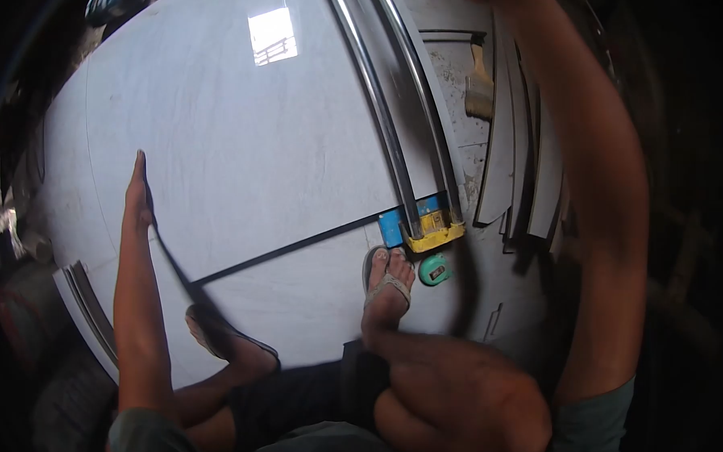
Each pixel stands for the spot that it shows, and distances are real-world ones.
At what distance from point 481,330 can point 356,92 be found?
0.687 meters

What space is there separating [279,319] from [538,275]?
733 mm

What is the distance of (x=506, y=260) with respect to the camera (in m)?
0.576

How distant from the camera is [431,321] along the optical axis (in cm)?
55.1

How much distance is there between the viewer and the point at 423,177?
1.426 ft

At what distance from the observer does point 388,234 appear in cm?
46.1

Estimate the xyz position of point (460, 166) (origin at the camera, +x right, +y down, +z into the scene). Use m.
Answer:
(0.189, -0.116, 0.442)

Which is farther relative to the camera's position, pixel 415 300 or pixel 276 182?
pixel 415 300

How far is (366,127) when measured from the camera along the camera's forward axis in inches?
15.39

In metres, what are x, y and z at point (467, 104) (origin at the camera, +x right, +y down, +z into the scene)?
(0.220, -0.254, 0.437)

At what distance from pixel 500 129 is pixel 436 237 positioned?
0.295 meters

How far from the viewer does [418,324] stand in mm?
548

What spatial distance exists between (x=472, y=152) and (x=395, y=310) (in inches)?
14.53

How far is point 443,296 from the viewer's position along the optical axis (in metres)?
0.548

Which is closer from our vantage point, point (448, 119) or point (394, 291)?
point (448, 119)

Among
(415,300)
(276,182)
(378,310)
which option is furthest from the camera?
(415,300)

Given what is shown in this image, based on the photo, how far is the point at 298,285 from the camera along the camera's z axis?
1.603ft

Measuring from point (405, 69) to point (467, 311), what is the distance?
1.911 feet

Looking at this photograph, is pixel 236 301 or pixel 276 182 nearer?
pixel 276 182

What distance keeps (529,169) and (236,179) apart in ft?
2.066

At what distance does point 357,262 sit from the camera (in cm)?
49.4

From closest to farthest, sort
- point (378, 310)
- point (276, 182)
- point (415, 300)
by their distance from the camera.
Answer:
1. point (276, 182)
2. point (378, 310)
3. point (415, 300)

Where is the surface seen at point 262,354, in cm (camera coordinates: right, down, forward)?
(-22.1, 28.3, 46.8)
